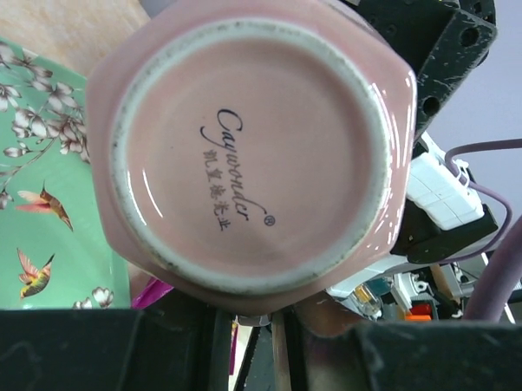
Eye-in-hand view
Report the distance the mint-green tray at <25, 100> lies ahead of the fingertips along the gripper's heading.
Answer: 29.6 centimetres.
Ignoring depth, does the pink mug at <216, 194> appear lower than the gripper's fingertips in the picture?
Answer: No.
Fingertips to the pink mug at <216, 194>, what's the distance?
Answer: 7.7 centimetres.
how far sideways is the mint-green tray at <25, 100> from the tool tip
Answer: Left by 28.8 centimetres.
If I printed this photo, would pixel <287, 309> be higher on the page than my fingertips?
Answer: No.
